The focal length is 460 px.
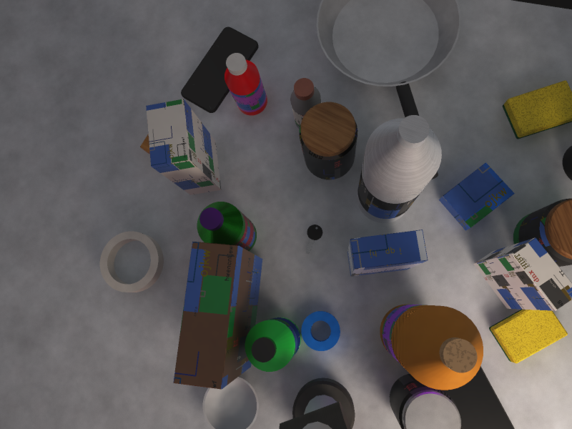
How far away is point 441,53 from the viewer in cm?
77.5

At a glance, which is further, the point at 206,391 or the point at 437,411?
the point at 206,391

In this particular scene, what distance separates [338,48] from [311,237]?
0.345m

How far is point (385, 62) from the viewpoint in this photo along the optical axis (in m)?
0.805

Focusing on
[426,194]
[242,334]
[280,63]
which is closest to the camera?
[242,334]

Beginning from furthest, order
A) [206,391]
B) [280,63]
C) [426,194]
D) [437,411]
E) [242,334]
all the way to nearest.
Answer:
[280,63], [426,194], [206,391], [242,334], [437,411]

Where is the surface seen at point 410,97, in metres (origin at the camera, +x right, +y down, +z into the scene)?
(0.202, -0.189, 0.742)

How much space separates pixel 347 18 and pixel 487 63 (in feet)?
0.849

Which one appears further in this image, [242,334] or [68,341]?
[68,341]

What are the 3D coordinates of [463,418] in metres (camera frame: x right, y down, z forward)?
(0.265, 0.304, 0.684)

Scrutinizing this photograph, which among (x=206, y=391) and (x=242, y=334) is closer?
(x=242, y=334)

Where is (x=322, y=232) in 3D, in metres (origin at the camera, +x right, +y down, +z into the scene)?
(0.062, 0.030, 0.766)

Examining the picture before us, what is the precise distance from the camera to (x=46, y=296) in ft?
2.618

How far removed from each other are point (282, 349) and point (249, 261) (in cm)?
13.3

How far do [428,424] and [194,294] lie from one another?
334 mm

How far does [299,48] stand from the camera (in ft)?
2.732

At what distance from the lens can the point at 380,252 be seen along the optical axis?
576 mm

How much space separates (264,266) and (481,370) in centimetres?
37.1

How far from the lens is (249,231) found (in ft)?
2.329

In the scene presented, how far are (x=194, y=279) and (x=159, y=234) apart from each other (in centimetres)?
24.7

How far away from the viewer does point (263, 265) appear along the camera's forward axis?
76.7 centimetres

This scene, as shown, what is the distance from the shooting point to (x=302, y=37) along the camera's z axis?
0.836 m

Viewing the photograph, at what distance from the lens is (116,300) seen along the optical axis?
783 mm
